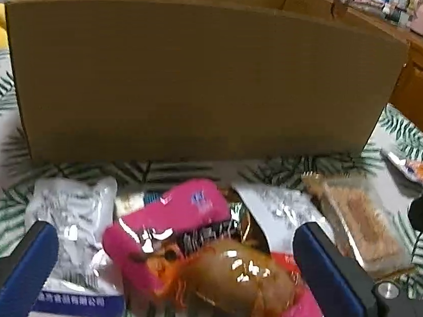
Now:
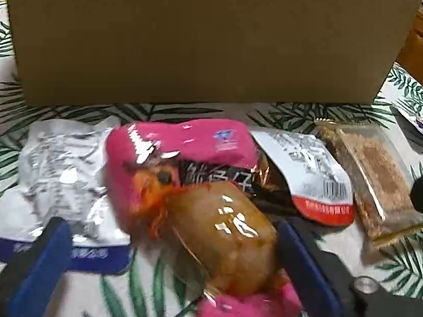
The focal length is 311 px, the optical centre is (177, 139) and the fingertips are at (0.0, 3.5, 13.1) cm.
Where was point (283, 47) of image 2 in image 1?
[271, 107]
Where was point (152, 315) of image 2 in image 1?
out of view
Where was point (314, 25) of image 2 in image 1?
[300, 85]
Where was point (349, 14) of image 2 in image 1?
[335, 72]
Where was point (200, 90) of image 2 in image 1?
[194, 145]
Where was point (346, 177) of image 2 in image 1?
[329, 229]
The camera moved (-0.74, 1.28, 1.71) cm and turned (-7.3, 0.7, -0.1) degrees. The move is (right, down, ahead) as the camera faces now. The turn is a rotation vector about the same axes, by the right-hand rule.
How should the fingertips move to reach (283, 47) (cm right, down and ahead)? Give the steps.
In image 1: (271, 107)
Lens distortion: too large to triangulate
Estimated depth ≈ 19.9 cm
Right of the camera ≈ 7.3 cm
Down from the camera ≈ -6.4 cm
Offset = (right, down, depth) − fingertips = (7.3, -6.4, 19.9) − (0.0, 3.5, 13.1) = (7.3, -9.9, 6.8) cm
Between the fingers? no
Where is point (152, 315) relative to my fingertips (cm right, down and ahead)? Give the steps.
In image 1: out of view, so can't triangulate
Estimated depth ≈ 11.8 cm
Right of the camera ≈ -1.1 cm
Down from the camera ≈ 7.6 cm
Offset = (right, down, depth) − fingertips = (-1.1, 7.6, 11.8) − (0.0, 3.5, 13.1) = (-1.1, 4.1, -1.3) cm
Between the fingers? no
